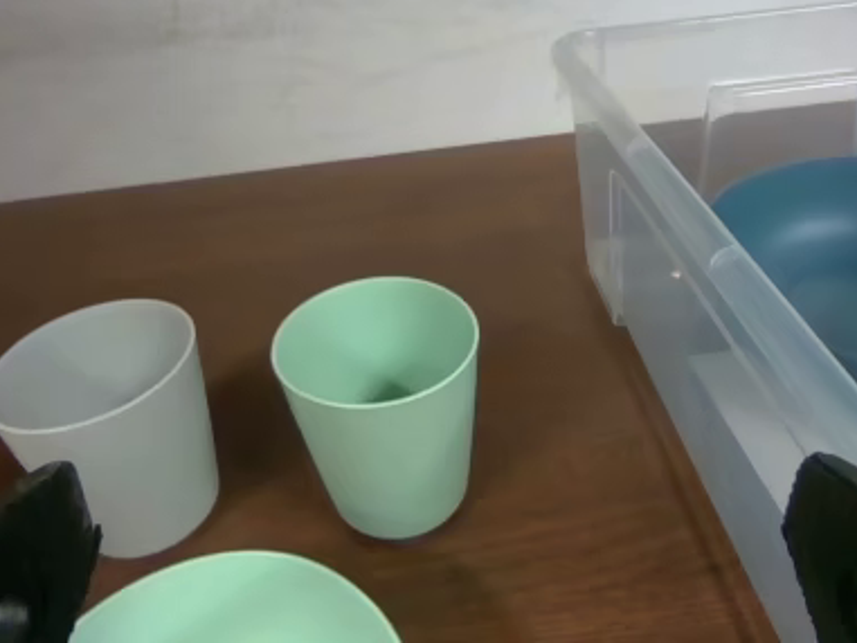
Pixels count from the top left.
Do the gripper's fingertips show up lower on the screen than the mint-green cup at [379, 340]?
yes
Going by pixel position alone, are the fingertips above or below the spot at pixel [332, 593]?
above
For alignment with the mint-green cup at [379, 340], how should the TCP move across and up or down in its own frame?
left by 30 mm, down by 105 mm
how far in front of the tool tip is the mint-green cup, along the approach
193 mm
